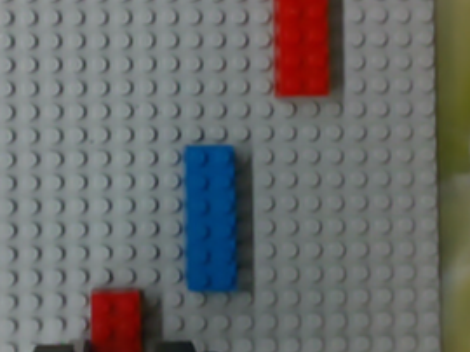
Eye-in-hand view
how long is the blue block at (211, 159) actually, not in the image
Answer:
47 mm
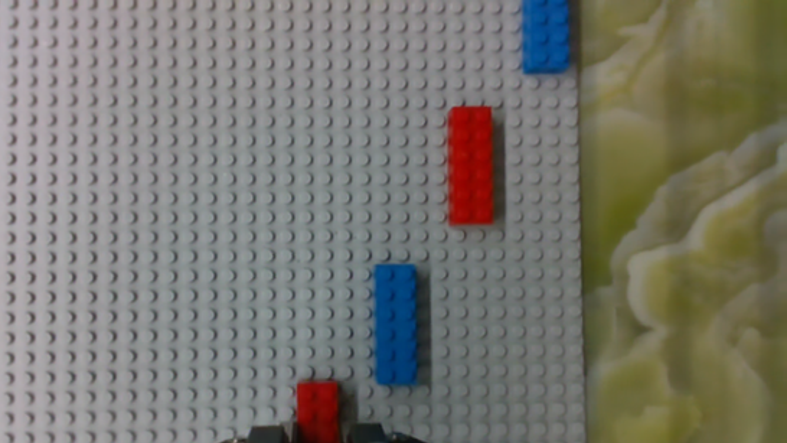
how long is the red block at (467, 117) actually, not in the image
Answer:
47 mm
